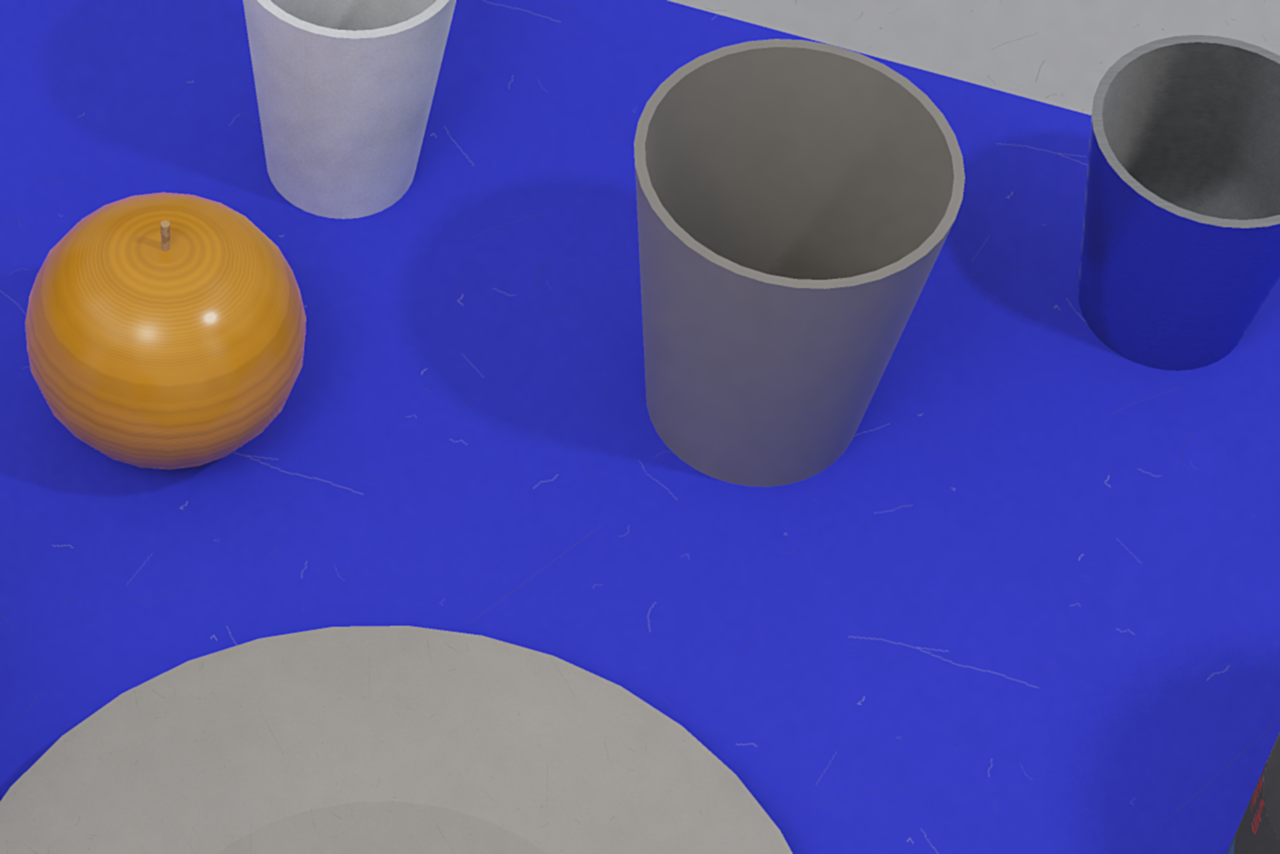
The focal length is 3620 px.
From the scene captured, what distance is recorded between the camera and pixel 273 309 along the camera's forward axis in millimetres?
1007

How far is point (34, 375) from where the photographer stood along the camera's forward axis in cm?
101.8

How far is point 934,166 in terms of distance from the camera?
3.325ft

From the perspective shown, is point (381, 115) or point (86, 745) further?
point (381, 115)

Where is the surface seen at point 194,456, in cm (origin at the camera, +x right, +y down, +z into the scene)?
(-12.5, 0.8, 101.5)

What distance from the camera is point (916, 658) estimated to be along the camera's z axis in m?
1.028

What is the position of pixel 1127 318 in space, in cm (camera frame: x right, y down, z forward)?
(14.7, -3.3, 108.7)

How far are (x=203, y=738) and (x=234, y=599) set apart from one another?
0.182ft

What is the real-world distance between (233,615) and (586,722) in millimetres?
106

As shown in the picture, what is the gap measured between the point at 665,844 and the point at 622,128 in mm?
269

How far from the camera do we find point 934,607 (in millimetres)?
1040

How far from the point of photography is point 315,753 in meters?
0.979

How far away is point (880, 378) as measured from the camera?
104.7 cm

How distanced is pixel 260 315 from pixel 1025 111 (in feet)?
0.947

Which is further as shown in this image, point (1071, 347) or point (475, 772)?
point (1071, 347)

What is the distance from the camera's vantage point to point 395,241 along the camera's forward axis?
3.623 feet

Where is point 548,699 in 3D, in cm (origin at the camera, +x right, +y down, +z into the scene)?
(-2.5, 7.5, 99.2)

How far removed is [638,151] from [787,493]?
0.410 ft

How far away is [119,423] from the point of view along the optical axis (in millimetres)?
1000

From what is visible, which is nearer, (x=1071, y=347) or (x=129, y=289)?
(x=129, y=289)

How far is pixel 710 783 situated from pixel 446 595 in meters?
0.100
